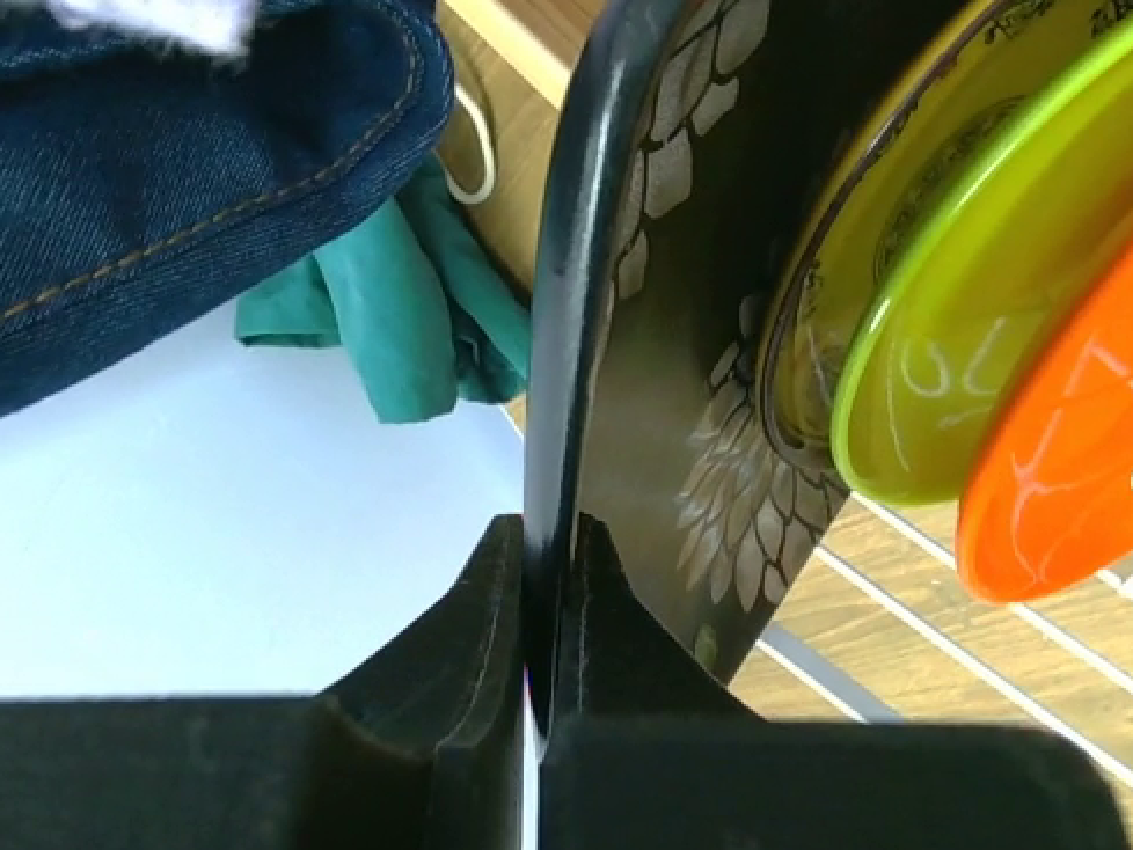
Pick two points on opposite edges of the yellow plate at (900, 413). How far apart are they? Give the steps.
Real size ≈ 2.6 cm
Edges: (1004, 134), (1128, 238)
Apparent size = √((1128 − 1004)² + (238 − 134)²) = 162 px
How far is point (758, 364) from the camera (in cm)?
18.5
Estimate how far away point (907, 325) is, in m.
0.179
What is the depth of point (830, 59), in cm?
15.1
